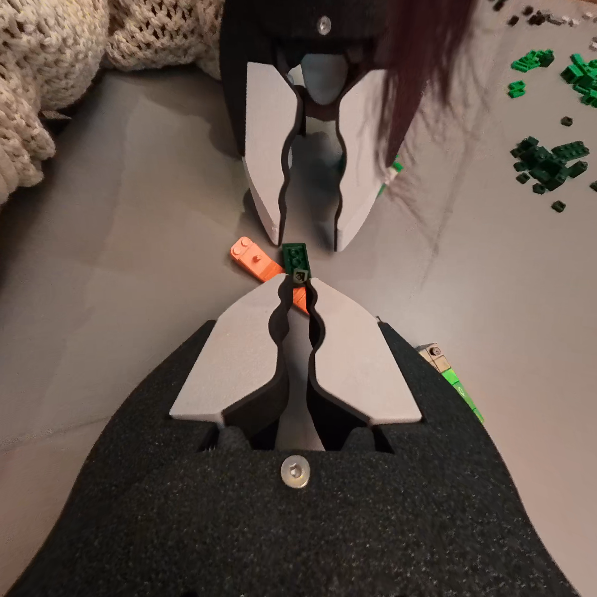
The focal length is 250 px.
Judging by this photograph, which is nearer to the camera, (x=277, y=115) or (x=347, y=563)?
(x=347, y=563)

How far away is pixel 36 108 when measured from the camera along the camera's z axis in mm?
137

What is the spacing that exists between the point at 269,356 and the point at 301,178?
162 mm

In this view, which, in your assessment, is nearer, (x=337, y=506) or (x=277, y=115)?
(x=337, y=506)

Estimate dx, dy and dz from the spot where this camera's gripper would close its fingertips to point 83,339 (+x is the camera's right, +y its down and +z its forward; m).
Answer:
(-0.126, 0.033, 0.003)

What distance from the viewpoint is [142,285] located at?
6.25 inches

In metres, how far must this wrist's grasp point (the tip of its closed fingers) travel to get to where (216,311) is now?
0.057

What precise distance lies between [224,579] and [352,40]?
0.177 m

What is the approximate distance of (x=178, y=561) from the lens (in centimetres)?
3.9

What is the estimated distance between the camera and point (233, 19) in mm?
114

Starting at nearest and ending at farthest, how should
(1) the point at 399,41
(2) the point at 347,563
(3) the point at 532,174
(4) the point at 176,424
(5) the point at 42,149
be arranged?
1. (2) the point at 347,563
2. (4) the point at 176,424
3. (1) the point at 399,41
4. (5) the point at 42,149
5. (3) the point at 532,174

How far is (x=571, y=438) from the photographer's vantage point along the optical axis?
0.514 ft

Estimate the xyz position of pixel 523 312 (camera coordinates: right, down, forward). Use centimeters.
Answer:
(16.2, 1.0, 18.0)

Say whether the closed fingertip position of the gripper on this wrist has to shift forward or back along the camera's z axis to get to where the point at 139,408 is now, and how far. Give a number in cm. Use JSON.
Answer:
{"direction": "back", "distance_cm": 7.9}

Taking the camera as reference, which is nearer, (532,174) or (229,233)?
(229,233)

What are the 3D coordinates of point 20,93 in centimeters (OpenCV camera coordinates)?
(-13.5, -10.0, 12.2)

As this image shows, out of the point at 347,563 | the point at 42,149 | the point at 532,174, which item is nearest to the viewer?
the point at 347,563

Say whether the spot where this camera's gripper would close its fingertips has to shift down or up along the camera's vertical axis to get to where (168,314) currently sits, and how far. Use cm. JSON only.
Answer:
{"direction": "down", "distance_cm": 2.0}

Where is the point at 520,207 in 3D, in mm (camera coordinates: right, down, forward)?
(185, -76, 209)

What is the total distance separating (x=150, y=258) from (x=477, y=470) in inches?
7.34

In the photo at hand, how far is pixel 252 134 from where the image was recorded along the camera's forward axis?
13.5 cm

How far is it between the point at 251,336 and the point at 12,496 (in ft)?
0.499

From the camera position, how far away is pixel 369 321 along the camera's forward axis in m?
0.094

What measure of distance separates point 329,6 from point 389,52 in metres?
0.031

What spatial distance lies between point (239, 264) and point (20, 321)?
0.129 metres

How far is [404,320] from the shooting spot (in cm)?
17.0

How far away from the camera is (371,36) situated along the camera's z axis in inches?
4.30
